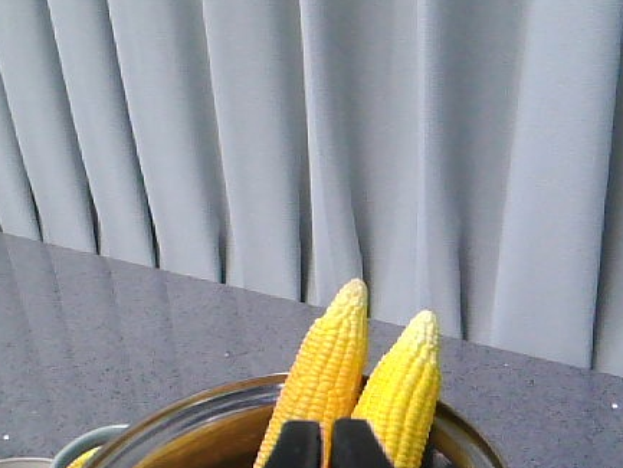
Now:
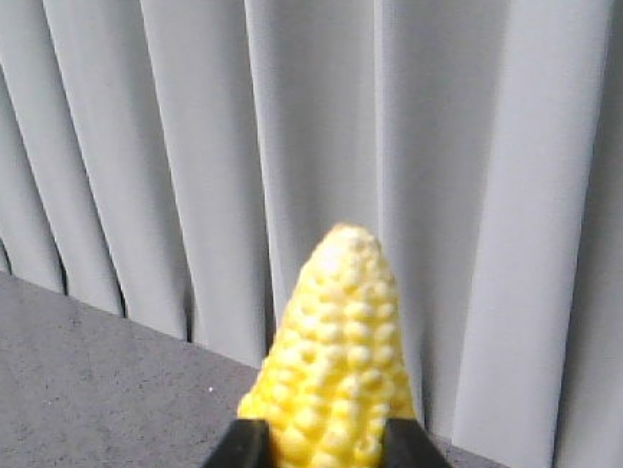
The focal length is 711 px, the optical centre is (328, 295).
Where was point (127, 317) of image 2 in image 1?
[161, 267]
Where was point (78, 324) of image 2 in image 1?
[113, 274]
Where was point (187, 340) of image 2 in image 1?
[222, 280]
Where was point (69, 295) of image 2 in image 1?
[101, 252]
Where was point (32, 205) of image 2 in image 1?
[70, 160]
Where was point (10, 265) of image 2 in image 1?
[42, 234]
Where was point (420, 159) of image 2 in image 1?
[460, 38]
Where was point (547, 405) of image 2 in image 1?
[588, 275]
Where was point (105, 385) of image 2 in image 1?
[145, 316]
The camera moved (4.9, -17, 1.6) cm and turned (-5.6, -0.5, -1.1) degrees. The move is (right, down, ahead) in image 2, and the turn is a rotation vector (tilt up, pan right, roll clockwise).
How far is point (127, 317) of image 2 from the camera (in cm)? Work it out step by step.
Match in image 1: (161, 267)
Lens distortion: small
Corrected for the turn = (161, 267) rotated by (5.6, 0.5, 1.1) degrees = (167, 194)
Shift in y = 194 - 317 = -123 px
Pixels from centre = 194 - 295 = -101 px
Depth = (focal length * move down - pixels from centre * move ahead) / shift = (711 * (-17) - (-101) * 1.6) / (-123) = (-12087 - (-161.6)) / (-123) = -11925.4 / (-123) = 97.0 cm
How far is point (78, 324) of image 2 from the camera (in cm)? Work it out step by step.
Match in image 1: (113, 274)
Lens distortion: small
Corrected for the turn = (113, 274) rotated by (5.6, 0.5, 1.1) degrees = (119, 200)
Shift in y = 200 - 324 = -124 px
Pixels from centre = 200 - 295 = -95 px
Depth = (focal length * move down - pixels from centre * move ahead) / shift = (711 * (-17) - (-95) * 1.6) / (-124) = (-12087 - (-152)) / (-124) = -11935 / (-124) = 96.2 cm
